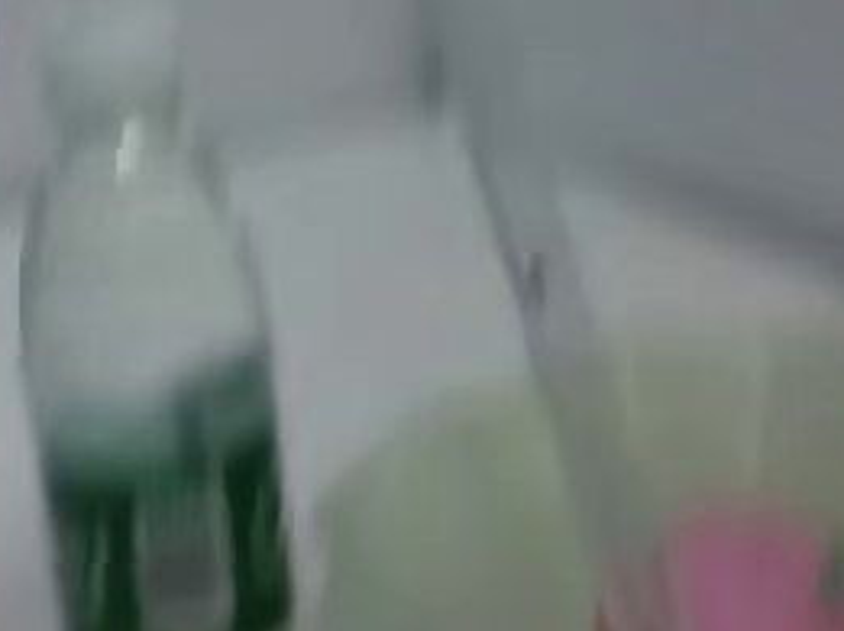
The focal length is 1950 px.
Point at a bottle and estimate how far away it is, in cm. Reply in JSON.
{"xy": [143, 331], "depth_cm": 44.0}
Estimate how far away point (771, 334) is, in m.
0.531
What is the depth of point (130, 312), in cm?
44.0
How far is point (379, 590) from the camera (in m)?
0.462
